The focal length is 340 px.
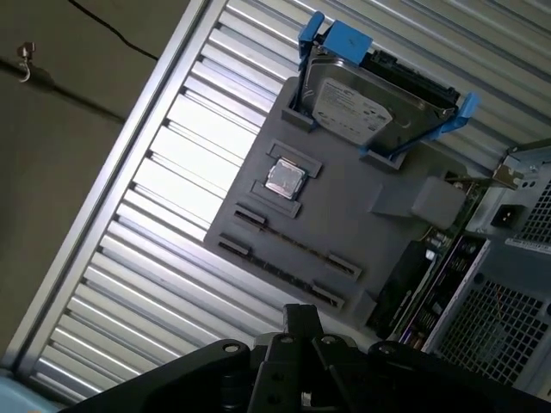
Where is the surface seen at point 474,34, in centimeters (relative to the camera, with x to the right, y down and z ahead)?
(21.3, -18.9, 36.1)

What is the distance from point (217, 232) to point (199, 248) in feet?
0.095

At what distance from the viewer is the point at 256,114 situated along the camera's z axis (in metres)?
0.365

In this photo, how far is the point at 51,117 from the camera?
3.809ft

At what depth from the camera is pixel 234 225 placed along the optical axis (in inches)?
14.19

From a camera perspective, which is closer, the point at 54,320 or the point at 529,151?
the point at 529,151

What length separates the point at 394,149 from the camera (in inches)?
12.12

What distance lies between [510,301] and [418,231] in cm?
11.4

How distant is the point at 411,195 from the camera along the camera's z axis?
243mm

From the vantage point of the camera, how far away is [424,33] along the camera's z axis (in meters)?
0.362

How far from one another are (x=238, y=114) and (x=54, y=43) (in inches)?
45.57

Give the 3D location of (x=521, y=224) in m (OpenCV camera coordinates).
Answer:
(0.221, 0.013, 0.303)

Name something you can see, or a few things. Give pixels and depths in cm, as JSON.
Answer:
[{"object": "ram", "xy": [293, 243], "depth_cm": 36.1}]

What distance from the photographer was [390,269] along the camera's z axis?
1.182 feet

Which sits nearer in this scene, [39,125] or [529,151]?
[529,151]

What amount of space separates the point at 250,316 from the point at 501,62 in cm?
38.5

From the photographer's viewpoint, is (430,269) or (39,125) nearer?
(430,269)

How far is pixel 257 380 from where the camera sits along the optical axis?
3.29 inches
